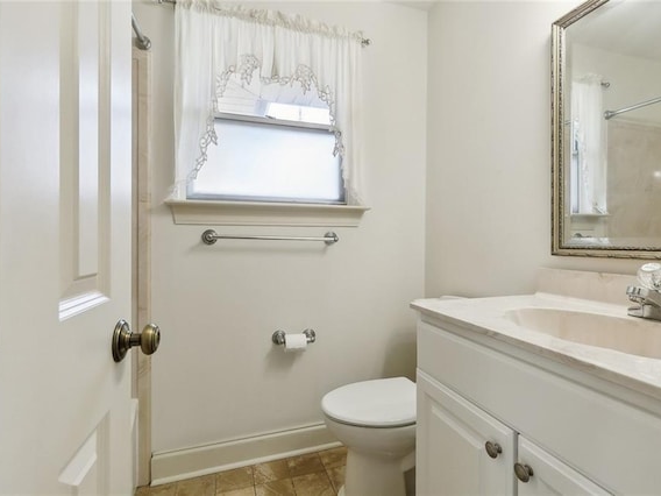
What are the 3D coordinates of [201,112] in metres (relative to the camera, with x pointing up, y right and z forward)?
(0.60, -0.57, 1.43)

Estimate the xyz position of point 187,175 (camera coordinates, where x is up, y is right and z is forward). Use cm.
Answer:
(32, -62, 142)

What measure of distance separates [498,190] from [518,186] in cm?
10

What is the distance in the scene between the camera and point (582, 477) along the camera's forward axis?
55cm

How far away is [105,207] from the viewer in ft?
1.66

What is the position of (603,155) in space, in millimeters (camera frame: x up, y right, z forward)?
(296, 871, 1049)

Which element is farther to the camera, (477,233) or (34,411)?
(477,233)

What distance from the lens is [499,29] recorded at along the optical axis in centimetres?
141

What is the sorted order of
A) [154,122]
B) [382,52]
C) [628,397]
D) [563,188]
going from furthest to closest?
[382,52] → [154,122] → [563,188] → [628,397]

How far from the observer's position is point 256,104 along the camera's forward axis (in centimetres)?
162

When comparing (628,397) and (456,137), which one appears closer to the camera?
(628,397)

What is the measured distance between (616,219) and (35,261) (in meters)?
1.36

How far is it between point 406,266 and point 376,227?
0.29m

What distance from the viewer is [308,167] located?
173cm

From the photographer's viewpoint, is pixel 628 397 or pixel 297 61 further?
pixel 297 61

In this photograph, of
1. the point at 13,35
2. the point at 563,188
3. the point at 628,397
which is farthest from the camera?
the point at 563,188

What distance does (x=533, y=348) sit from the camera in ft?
2.05

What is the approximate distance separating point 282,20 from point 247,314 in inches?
55.5

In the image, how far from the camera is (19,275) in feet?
1.01

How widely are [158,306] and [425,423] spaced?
1.19m

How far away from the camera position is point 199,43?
4.69 ft

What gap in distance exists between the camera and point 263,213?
5.20 feet

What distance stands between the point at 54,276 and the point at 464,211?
5.19 feet
